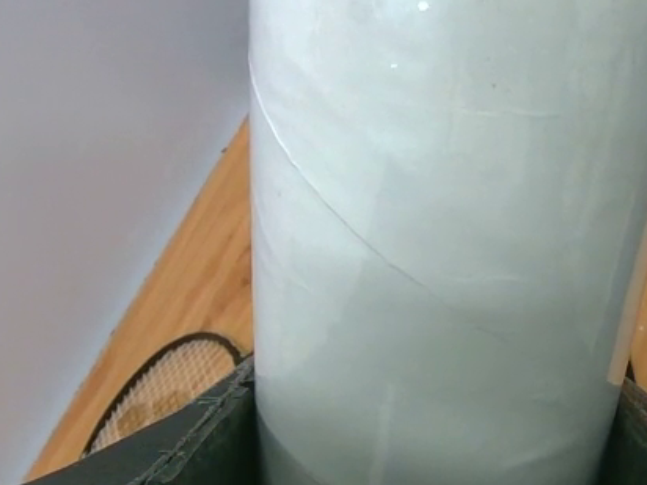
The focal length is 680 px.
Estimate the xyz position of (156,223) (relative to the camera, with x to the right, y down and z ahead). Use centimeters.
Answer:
(-17.0, -1.8, 74.9)

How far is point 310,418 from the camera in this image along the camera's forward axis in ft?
0.32

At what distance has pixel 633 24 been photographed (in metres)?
0.07

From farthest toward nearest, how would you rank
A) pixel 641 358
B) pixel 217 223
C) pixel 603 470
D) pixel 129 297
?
pixel 129 297 > pixel 217 223 > pixel 641 358 > pixel 603 470

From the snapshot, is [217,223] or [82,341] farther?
[82,341]

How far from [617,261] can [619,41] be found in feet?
0.09

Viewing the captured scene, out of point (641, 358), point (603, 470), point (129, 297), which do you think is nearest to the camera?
point (603, 470)

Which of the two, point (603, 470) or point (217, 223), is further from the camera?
point (217, 223)

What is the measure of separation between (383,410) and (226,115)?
0.70m

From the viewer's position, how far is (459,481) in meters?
0.09

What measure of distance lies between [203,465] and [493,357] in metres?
0.04

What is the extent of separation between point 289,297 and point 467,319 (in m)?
0.03

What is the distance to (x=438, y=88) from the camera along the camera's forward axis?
0.239ft

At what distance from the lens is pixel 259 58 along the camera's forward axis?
89 millimetres

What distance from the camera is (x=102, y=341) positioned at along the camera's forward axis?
73.1 cm

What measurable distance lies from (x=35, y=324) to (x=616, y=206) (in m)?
0.71

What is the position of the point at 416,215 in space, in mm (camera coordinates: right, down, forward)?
(11, -3, 78)

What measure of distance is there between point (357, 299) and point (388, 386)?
13 millimetres

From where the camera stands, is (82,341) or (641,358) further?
(82,341)

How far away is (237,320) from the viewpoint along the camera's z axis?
1.940 feet

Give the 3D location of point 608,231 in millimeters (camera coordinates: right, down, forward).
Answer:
(35, -1, 79)

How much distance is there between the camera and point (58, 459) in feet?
2.24

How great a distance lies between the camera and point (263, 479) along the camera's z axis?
116 millimetres
